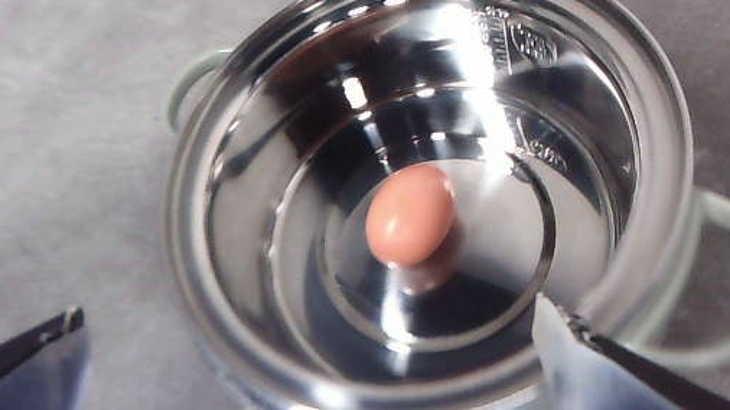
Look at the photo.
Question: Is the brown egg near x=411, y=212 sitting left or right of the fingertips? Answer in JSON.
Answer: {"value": "right"}

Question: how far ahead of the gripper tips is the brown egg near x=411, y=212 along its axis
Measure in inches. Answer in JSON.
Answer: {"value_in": 7.5}

